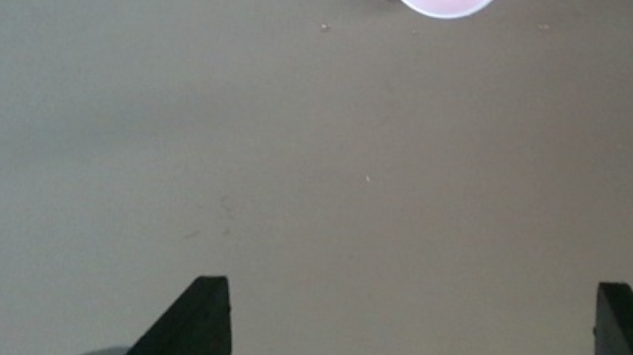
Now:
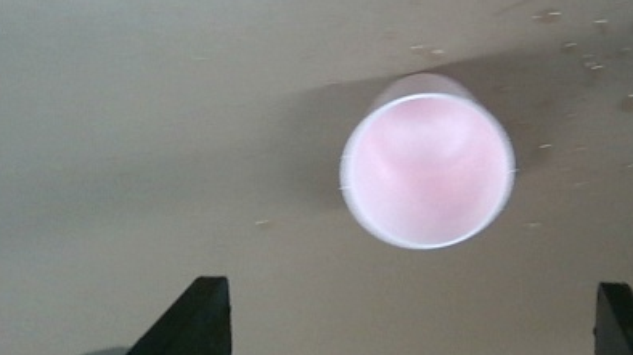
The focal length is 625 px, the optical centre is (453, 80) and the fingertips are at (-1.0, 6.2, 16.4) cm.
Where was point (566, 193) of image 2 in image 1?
out of view
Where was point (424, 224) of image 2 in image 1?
[447, 5]
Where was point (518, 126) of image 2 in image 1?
out of view
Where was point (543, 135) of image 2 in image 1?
out of view
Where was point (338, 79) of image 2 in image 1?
out of view
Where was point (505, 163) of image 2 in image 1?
out of view
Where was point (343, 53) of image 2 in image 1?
out of view
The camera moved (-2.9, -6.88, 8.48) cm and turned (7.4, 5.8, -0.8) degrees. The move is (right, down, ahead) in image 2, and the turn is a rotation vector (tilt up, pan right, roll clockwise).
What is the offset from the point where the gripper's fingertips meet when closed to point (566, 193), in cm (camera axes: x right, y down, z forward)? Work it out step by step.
In image 1: out of view, so can't triangulate
Depth by eye ≈ 38.6 cm
Right of the camera = (x - centre x) * depth / focal length = (566 - 453) * 38.6 / 625 = 7.0 cm
Down from the camera = (y - centre y) * depth / focal length = (193 - 80) * 38.6 / 625 = 7.0 cm
From the fingertips = (right, down, depth) - fingertips = (7.0, 7.0, 38.6) - (-1.0, 6.2, 16.4) = (8.0, 0.8, 22.2) cm
Would the fingertips close on that exact spot? no
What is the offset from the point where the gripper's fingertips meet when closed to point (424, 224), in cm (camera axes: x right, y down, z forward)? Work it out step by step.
In image 1: (447, 5)
Lens distortion: small
With the camera's turn undone = (447, 5) rotated by (-7.4, -5.8, 0.8) degrees = (384, 85)
Parallax in y = 85 - 224 = -139 px
Pixels from centre = 85 - 80 = 5 px
Depth = (focal length * move down - pixels from centre * move ahead) / parallax = (625 * (-6.88) - 5 * 8.48) / (-139) = (-4300 - 42.4) / (-139) = -4342.4 / (-139) = 31.2 cm
Right of the camera = (x - centre x) * depth / focal length = (424 - 453) * 31.2 / 625 = -1.4 cm
Down from the camera = (y - centre y) * depth / focal length = (224 - 80) * 31.2 / 625 = 7.2 cm
From the fingertips = (right, down, depth) - fingertips = (-1.4, 7.2, 31.2) - (-1.0, 6.2, 16.4) = (-0.4, 1.0, 14.8) cm
Would the fingertips close on that exact spot? no
